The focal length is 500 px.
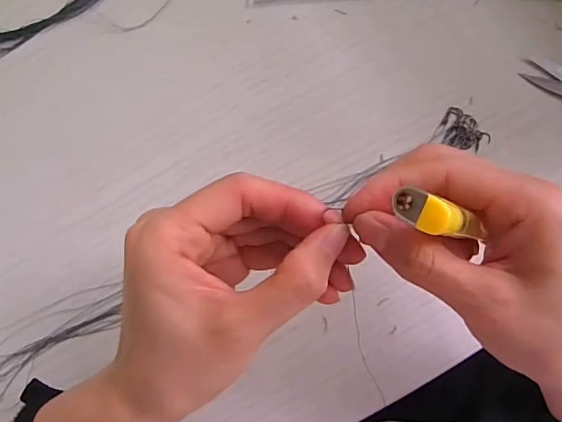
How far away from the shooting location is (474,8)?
12.67 inches

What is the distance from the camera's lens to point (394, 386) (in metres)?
0.27

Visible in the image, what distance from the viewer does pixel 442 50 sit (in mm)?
317

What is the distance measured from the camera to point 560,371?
17.0cm

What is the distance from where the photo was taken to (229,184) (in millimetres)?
183

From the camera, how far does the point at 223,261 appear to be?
21.3cm

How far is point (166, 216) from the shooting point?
177 millimetres

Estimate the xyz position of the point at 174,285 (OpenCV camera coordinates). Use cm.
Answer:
(-3.8, 2.7, 17.5)

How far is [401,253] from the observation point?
17.3 centimetres

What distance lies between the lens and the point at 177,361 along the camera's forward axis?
0.18 meters
